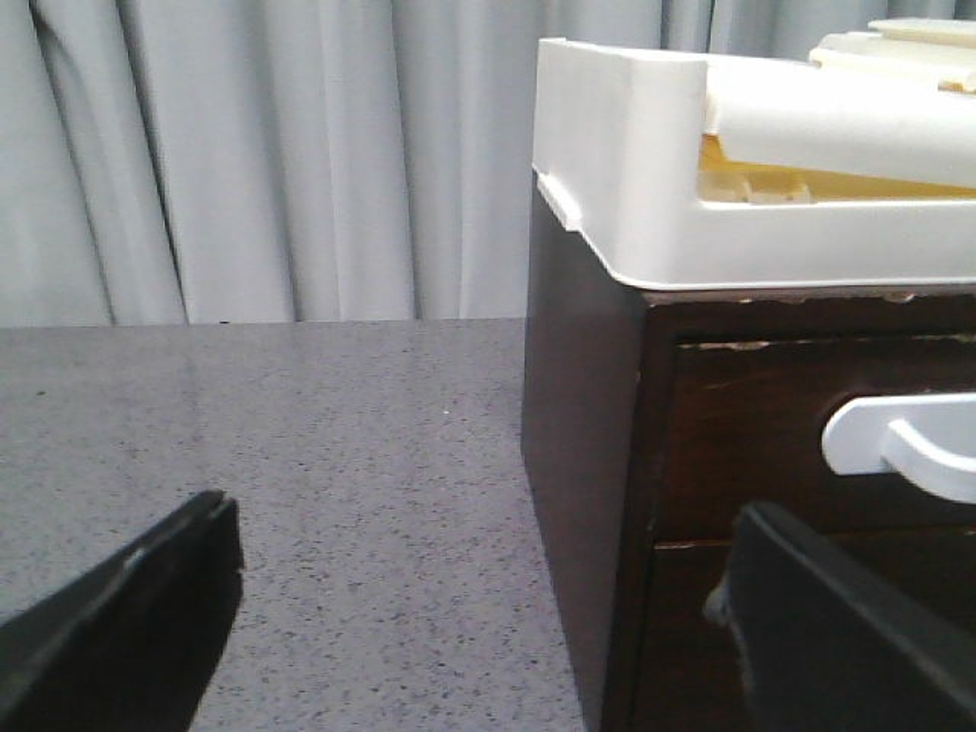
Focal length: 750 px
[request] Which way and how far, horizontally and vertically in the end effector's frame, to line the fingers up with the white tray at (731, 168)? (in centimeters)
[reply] 8.0 centimeters to the right, 3.7 centimeters up.
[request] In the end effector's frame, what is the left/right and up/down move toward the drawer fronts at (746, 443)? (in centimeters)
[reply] 9.2 centimeters to the right, 5.5 centimeters down.
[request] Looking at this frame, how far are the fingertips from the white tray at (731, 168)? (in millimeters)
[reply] 171 millimeters.
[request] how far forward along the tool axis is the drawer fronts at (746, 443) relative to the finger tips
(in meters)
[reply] 0.134 meters.
